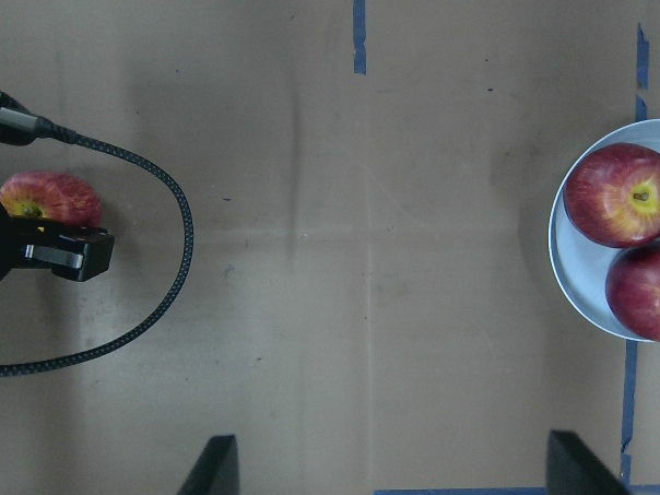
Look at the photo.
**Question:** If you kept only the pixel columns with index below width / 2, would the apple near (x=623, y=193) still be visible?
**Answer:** no

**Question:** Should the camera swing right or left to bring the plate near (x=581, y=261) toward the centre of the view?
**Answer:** right

